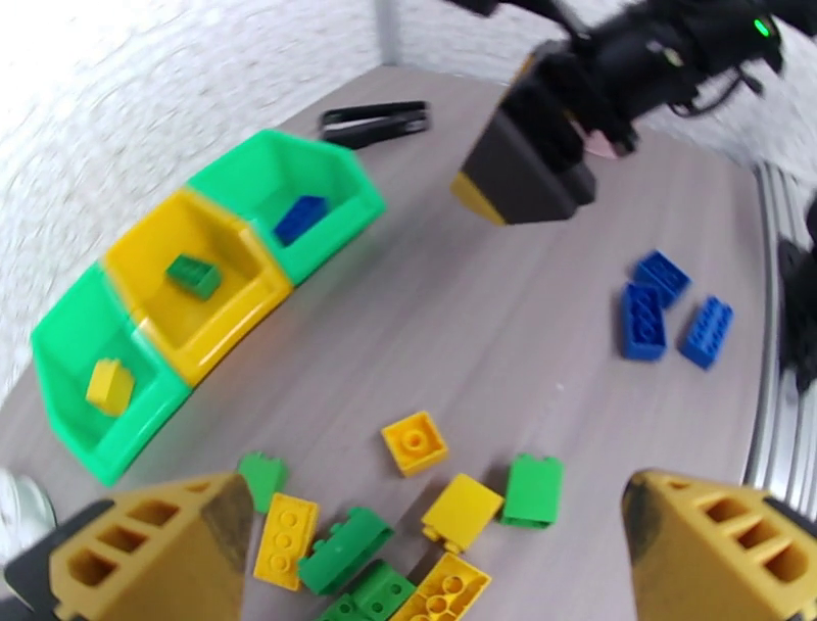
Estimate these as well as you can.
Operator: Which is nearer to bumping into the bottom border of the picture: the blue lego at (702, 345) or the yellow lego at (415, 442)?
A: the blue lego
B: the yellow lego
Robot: B
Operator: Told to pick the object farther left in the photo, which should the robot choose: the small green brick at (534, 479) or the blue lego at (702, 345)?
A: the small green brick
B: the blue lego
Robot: A
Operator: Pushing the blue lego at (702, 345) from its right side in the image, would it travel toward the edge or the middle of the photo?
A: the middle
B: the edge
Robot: A
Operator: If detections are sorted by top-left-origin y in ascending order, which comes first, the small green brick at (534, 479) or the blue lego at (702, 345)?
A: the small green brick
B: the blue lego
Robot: B
